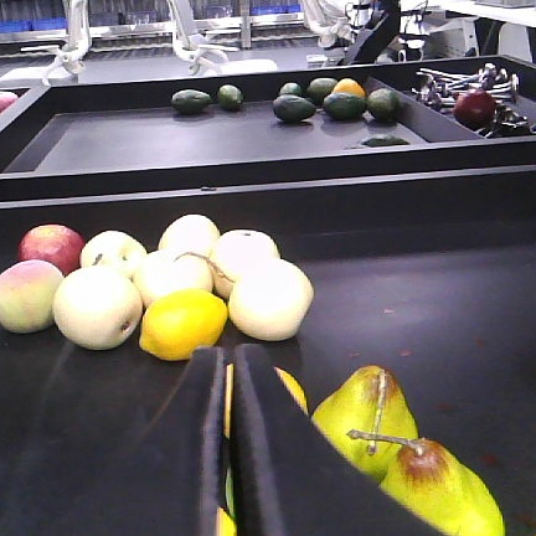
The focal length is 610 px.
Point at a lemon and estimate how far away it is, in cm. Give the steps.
Location: (184, 320)
Opposite edges: (142, 325), (223, 325)
Size in pixels = 223 - 142 = 81 px
Physical size ≈ 7.9 cm
Distance = focal length · physical size / size in pixels = 610 · 7.9 / 81 = 59.5 cm
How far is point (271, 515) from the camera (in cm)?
6.6
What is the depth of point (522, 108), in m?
1.364
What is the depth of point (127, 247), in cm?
70.1
